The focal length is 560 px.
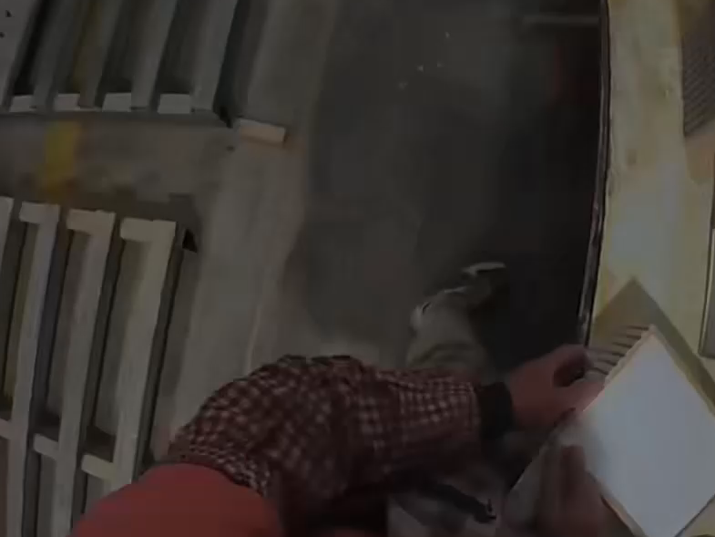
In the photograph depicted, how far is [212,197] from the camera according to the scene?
4.084 feet

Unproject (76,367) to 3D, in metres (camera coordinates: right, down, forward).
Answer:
(-0.631, 0.213, 1.136)

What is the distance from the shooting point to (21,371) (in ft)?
3.805

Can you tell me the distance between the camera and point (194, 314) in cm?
123.6

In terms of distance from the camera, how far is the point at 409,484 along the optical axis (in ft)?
1.324

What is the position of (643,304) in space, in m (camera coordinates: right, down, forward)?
(0.287, 0.027, 0.510)

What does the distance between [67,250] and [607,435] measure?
1.250 metres

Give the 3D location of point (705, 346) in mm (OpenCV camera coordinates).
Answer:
(362, 66, 495)

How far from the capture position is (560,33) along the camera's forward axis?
1.160 metres

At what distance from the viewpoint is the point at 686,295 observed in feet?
1.661

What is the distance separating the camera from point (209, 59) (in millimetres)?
1115

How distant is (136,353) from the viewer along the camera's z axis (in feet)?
3.667

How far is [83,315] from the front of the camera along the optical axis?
1.147 m
